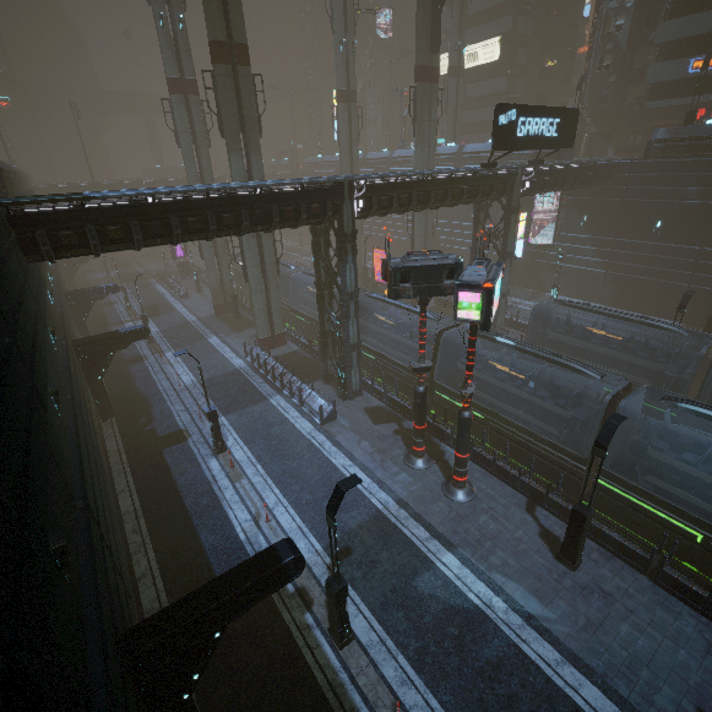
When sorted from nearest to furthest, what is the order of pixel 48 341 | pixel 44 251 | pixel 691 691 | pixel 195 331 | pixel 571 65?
1. pixel 691 691
2. pixel 44 251
3. pixel 48 341
4. pixel 195 331
5. pixel 571 65

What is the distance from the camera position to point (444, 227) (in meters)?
47.8

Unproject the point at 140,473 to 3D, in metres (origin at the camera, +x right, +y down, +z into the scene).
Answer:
(-10.11, 5.48, 18.43)

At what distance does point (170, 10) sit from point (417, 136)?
20.3 metres

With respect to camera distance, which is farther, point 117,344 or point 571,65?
point 571,65

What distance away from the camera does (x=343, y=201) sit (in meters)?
18.5

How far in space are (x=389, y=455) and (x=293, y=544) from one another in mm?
10317

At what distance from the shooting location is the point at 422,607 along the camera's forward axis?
490 inches

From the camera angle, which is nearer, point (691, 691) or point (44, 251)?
point (691, 691)

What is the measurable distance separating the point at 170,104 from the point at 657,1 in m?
44.7

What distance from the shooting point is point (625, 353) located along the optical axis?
66.8 ft

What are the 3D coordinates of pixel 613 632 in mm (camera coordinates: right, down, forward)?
(7478, 8032, 11586)

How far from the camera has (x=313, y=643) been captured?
11645mm

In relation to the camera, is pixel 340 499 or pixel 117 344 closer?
pixel 340 499

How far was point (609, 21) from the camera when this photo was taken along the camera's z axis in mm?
37951

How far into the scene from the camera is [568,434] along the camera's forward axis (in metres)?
17.6

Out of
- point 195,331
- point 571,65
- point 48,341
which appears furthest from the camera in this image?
point 571,65

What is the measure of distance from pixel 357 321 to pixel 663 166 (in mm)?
27298

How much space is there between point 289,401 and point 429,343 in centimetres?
894

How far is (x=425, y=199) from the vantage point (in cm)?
2097

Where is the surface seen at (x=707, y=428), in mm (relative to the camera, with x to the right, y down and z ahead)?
(15413, 3142, 17323)

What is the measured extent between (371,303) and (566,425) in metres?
14.8

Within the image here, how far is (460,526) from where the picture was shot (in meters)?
15.1
